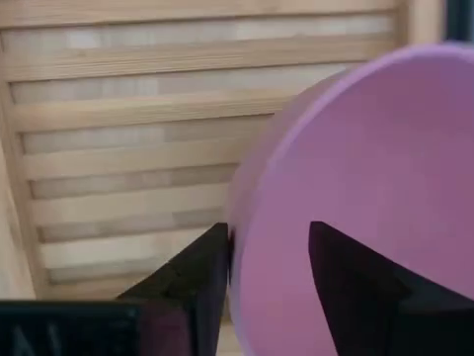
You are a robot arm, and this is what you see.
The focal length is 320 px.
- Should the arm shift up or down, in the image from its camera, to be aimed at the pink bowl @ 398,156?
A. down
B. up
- B. up
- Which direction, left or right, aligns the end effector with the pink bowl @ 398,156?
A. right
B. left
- A. right
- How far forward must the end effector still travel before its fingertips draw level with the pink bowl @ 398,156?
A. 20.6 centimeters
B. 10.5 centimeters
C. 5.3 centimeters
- C. 5.3 centimeters
